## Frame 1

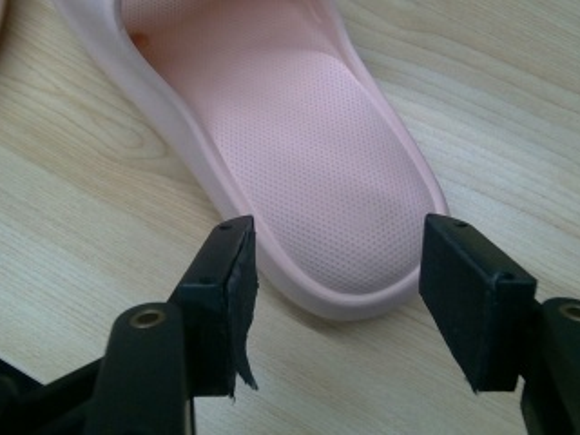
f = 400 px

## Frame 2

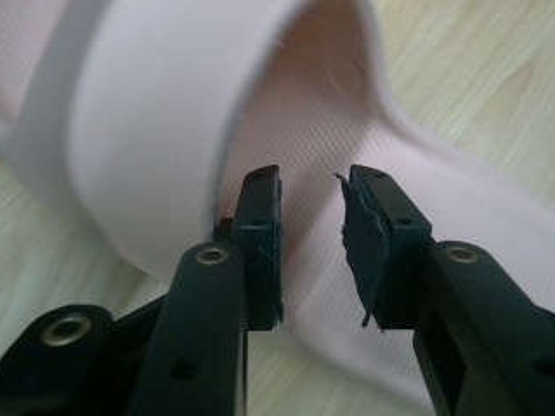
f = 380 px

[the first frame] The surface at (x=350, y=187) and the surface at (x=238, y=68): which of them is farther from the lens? the surface at (x=238, y=68)
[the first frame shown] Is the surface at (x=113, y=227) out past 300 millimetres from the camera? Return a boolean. false
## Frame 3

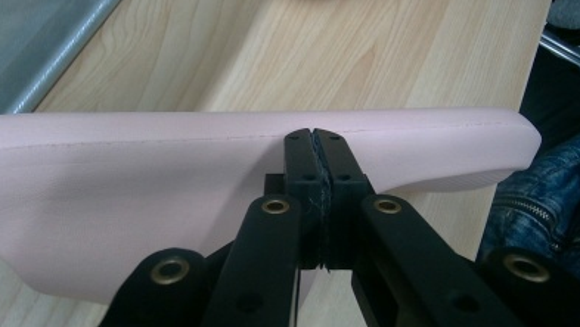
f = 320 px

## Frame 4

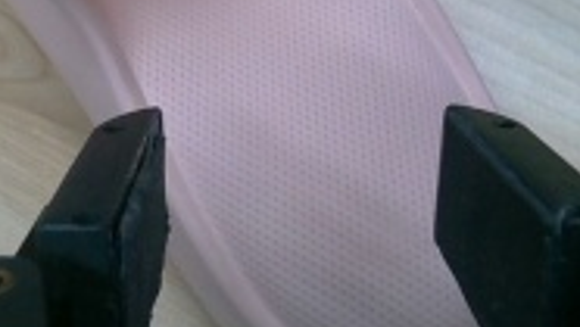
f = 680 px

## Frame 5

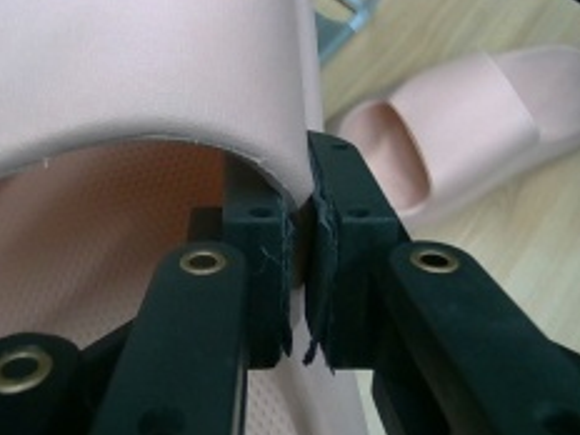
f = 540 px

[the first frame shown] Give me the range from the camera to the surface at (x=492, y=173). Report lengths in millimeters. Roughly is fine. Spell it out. one hundred ninety-three millimetres
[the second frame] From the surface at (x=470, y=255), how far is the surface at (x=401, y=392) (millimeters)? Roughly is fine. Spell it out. ninety-two millimetres
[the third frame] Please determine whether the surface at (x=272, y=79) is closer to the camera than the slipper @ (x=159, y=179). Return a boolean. false
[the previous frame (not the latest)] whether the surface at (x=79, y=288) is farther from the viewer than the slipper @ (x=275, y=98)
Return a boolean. false
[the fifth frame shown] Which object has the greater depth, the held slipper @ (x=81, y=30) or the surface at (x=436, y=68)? the surface at (x=436, y=68)
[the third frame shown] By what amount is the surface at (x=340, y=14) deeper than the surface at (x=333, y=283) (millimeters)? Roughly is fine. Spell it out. forty-six millimetres
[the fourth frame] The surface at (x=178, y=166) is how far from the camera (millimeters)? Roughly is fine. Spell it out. one hundred fifty-eight millimetres
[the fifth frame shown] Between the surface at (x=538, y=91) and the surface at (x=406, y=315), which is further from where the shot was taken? the surface at (x=538, y=91)
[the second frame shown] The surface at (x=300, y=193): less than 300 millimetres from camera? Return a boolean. true
